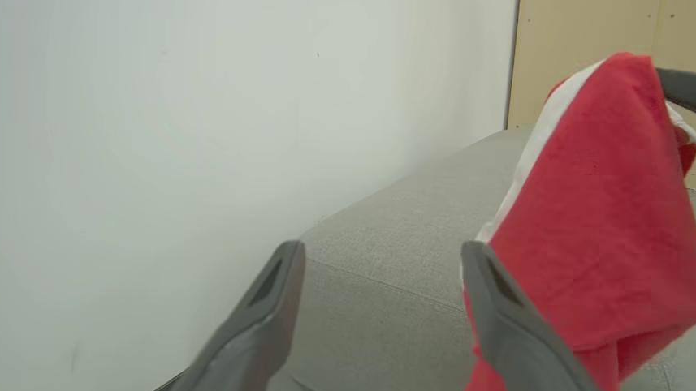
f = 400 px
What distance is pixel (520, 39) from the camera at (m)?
~1.920 m.

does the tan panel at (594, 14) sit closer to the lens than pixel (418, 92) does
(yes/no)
No.

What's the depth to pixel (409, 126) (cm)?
~126.4 cm.

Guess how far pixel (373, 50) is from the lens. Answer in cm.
~104.5 cm.

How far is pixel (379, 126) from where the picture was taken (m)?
~1.131 m.

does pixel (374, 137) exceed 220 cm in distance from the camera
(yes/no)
No.

